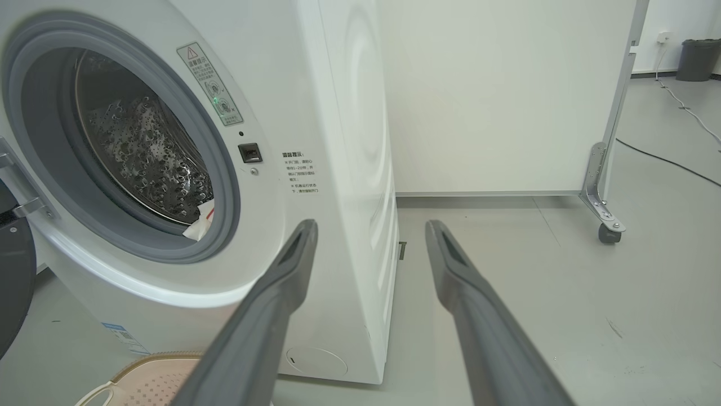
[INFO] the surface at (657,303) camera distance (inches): 23.6
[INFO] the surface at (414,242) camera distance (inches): 35.8
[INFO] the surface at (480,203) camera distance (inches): 40.7
